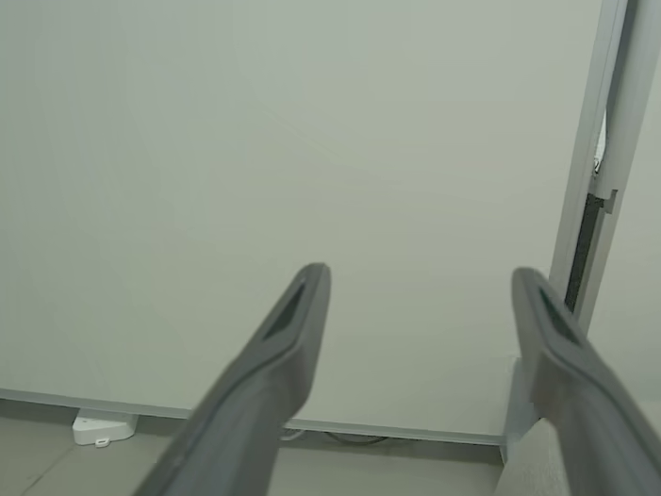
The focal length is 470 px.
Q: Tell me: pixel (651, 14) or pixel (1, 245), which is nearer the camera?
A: pixel (651, 14)
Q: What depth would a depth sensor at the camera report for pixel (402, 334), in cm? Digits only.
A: 68.3
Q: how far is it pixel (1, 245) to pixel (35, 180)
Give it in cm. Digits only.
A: 12.6
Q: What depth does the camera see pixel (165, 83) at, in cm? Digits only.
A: 62.7
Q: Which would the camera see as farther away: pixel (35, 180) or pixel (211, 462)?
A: pixel (35, 180)
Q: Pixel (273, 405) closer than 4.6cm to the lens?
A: no
